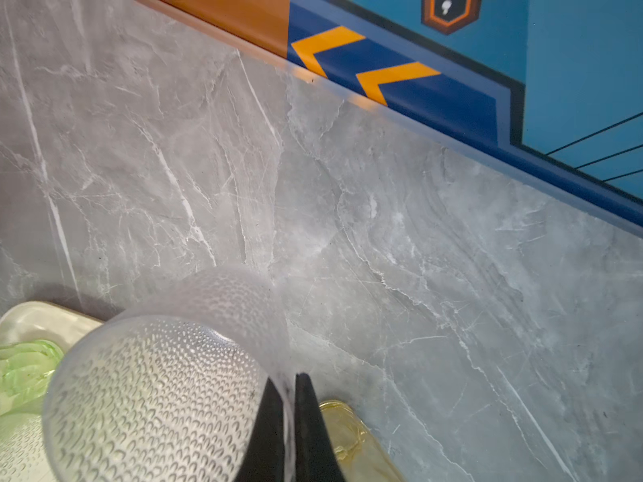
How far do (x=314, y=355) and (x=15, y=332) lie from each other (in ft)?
0.960

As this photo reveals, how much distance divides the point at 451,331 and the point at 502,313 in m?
0.064

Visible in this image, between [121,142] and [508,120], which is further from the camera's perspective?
[508,120]

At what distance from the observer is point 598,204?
367mm

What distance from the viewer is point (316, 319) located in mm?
290

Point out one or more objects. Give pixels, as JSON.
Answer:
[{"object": "frosted glass", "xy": [151, 397]}]

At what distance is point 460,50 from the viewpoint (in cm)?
25.2

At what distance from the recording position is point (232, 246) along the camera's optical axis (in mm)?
281

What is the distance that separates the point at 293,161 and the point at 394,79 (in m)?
0.142

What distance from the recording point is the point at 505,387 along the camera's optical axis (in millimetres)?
320

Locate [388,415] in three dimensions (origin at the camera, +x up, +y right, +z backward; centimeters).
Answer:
(-17.0, 6.7, -29.5)

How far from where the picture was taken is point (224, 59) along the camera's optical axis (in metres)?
0.296

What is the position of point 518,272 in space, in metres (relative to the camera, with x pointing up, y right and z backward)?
(-0.033, 0.223, -0.335)

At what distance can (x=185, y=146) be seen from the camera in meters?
0.281

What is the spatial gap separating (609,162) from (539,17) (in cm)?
19.2

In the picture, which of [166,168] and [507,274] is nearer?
[166,168]

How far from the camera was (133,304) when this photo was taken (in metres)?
0.260
